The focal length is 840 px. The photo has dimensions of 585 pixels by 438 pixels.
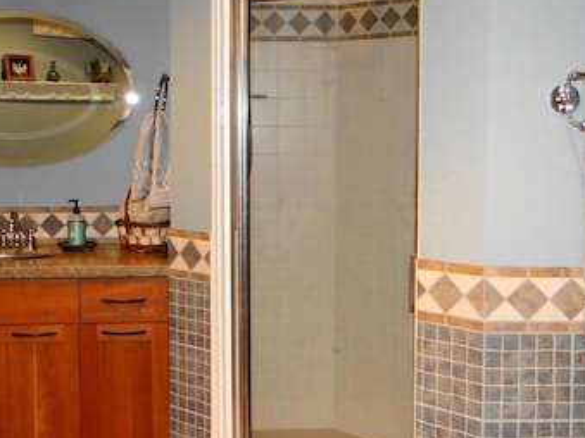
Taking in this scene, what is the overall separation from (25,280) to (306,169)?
3.66 feet

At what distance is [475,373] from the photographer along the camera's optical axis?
2.14 meters

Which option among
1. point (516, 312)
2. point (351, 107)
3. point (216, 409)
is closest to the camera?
point (516, 312)

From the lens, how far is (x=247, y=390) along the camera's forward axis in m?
2.73

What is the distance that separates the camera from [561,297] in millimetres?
2130

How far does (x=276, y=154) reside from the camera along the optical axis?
10.3 ft

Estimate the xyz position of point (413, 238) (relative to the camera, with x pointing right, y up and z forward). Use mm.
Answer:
(417, -67, 2962)

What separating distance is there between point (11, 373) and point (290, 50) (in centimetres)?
151

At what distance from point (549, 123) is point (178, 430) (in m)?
1.52

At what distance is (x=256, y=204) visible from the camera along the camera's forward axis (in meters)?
2.90

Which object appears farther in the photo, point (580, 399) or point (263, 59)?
point (263, 59)

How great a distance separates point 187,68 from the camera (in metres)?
2.64

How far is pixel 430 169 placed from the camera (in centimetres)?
217

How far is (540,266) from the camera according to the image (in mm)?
2123

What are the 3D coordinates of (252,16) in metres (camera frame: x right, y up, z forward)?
(-0.12, 0.64, 2.61)

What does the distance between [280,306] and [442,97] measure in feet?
4.17

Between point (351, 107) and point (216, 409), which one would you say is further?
point (351, 107)

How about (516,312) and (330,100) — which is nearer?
(516,312)

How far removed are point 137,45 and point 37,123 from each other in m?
0.52

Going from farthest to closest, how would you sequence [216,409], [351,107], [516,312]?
[351,107], [216,409], [516,312]

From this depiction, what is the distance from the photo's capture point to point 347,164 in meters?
3.22

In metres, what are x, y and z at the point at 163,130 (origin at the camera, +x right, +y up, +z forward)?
(-0.51, 0.35, 3.29)

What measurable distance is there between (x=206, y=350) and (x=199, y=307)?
0.14m
